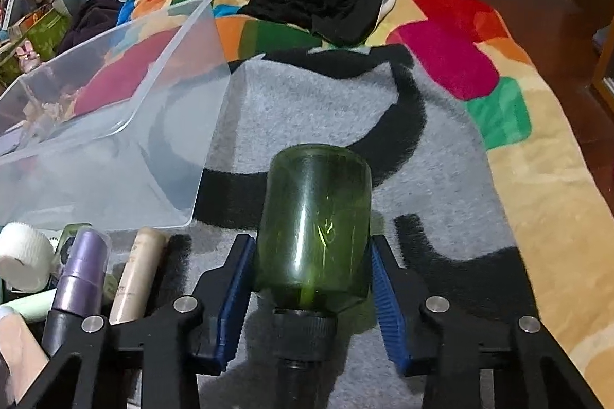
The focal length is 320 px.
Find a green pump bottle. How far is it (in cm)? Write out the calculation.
Pixel: (312, 236)
Endpoints: (255, 277), (370, 282)
Size in the image = √((370 - 255)² + (282 - 277)²) = 115 px
Actual size ≈ 3.9 cm
Distance from the camera = focal length · actual size / size in the image = 320 · 3.9 / 115 = 10.9 cm
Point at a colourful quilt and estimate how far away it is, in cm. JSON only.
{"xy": [569, 238], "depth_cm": 23.3}
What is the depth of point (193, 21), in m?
0.168
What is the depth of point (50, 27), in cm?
115.6
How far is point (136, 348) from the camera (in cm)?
6.1
